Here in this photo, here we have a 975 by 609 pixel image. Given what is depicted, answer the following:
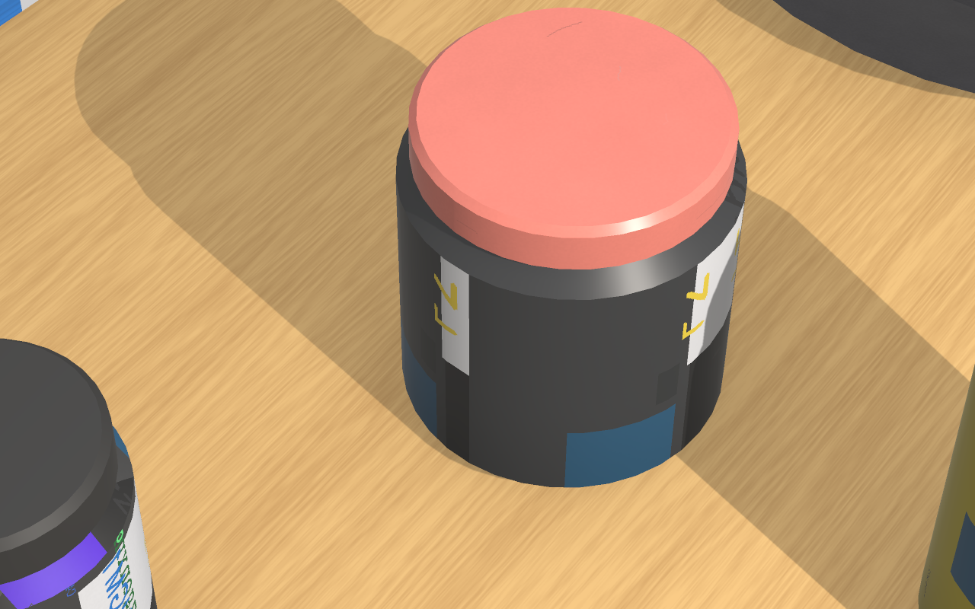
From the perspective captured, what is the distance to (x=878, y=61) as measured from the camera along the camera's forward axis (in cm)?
74.3

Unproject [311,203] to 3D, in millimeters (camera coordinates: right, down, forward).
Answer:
(-52, -30, 700)

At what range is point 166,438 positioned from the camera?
0.64m

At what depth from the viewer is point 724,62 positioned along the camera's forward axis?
742 mm

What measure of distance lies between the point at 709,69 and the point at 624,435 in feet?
0.32

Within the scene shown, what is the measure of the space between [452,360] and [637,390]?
4.8cm

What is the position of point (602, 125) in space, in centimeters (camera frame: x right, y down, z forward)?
(2.8, -4.4, 57.8)

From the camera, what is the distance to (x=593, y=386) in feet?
1.94

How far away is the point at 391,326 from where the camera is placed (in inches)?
26.29

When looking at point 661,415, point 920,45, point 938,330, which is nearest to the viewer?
point 661,415

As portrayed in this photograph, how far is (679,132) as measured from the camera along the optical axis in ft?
1.89

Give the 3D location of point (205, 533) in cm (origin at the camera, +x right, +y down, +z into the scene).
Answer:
(-7.5, 6.0, 61.9)

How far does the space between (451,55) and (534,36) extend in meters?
0.02

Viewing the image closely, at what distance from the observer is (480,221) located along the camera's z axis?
56.1 centimetres

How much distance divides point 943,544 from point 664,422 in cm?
8.4

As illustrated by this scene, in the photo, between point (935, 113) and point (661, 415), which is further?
point (935, 113)

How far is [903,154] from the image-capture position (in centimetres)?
71.5

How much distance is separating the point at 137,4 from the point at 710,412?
247 millimetres

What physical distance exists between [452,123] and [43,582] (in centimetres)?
15.5

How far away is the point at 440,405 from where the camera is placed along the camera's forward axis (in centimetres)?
62.1

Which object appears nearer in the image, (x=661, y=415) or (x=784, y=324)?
(x=661, y=415)

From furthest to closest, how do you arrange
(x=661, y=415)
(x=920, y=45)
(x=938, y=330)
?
1. (x=920, y=45)
2. (x=938, y=330)
3. (x=661, y=415)
